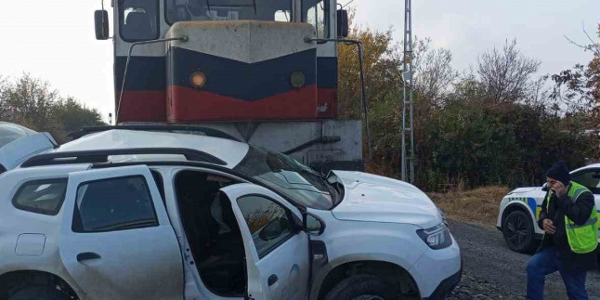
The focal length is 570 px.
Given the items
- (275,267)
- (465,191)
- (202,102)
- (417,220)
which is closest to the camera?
(275,267)

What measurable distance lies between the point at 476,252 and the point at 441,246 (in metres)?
4.26

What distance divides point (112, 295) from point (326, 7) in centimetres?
521

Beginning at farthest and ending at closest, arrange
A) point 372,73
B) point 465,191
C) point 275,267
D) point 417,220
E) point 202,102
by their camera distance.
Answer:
point 372,73, point 465,191, point 202,102, point 417,220, point 275,267

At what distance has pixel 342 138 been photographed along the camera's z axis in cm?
759

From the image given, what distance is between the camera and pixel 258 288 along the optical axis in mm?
4030

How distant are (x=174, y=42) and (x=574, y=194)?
15.6ft

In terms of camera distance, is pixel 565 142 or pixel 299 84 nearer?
pixel 299 84

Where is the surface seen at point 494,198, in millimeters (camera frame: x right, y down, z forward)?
(4754, 1182, 14398)

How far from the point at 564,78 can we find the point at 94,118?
29785 millimetres

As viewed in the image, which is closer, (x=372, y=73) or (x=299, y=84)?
(x=299, y=84)

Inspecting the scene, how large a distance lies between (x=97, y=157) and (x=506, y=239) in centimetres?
703

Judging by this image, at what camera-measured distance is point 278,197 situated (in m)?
4.84

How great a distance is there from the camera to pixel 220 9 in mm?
7769

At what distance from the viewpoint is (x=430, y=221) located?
5.15m

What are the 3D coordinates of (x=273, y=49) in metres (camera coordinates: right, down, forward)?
(-0.34, -1.30, 7.38)

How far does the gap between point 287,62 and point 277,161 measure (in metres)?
1.95

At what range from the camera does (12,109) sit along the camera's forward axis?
23.4m

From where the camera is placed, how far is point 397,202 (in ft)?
18.0

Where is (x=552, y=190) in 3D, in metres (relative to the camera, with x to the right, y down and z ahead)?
(2.40, 0.39, 5.65)

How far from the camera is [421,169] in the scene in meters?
17.5

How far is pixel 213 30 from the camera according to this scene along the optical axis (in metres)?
7.15

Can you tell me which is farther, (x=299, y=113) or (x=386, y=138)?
(x=386, y=138)
